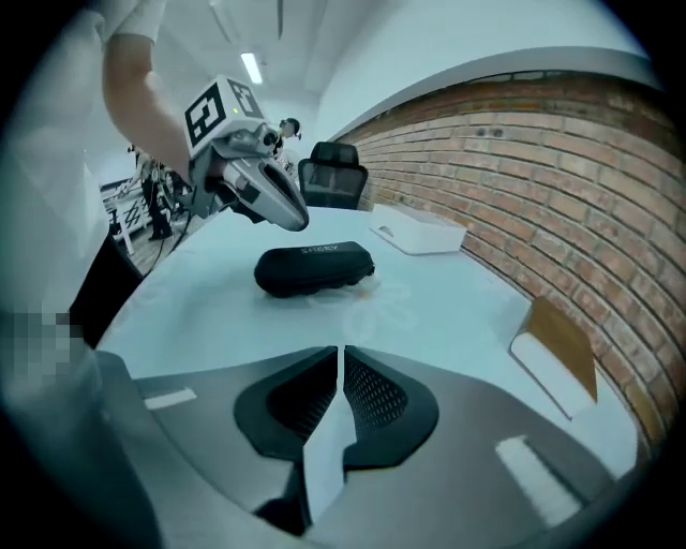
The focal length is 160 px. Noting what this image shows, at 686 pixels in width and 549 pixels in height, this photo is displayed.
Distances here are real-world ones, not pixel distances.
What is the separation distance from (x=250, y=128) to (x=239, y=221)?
364 mm

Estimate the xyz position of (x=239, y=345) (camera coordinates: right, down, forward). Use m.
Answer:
(-0.103, 0.076, 0.132)

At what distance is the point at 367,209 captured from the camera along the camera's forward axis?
1269 mm

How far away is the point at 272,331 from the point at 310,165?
1.22m

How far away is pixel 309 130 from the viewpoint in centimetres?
322.9

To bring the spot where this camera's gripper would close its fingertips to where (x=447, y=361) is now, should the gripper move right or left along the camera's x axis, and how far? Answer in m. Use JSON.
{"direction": "right", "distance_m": 0.120}

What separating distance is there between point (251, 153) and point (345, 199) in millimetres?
1091

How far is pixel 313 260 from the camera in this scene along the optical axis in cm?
18.6

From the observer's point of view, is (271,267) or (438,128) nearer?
(271,267)

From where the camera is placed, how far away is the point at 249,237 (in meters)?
0.34

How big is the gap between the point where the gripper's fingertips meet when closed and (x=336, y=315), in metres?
0.08

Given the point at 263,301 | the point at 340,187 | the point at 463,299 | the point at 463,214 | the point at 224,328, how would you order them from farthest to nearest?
1. the point at 340,187
2. the point at 463,214
3. the point at 463,299
4. the point at 263,301
5. the point at 224,328

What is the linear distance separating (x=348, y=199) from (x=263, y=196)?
1115mm

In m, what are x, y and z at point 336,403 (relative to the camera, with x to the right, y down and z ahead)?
(-0.007, 0.108, 0.106)

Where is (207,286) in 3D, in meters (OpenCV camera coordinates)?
(-0.195, 0.027, 0.188)

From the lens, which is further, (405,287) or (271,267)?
(405,287)

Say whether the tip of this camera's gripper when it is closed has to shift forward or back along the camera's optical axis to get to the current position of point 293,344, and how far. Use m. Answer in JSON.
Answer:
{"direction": "forward", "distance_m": 0.041}

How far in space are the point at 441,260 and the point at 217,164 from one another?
47.9 cm

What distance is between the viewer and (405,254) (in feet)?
1.26

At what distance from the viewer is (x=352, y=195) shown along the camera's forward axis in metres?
1.16

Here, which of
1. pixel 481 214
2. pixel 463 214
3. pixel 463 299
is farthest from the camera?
pixel 463 214

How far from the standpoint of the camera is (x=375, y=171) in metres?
1.12

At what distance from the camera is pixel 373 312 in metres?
0.20

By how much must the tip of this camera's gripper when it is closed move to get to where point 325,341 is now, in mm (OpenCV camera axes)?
(-13, 22, 49)

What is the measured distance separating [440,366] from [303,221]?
8.58 inches

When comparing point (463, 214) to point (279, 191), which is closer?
point (279, 191)

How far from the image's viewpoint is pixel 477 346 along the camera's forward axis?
0.16 metres
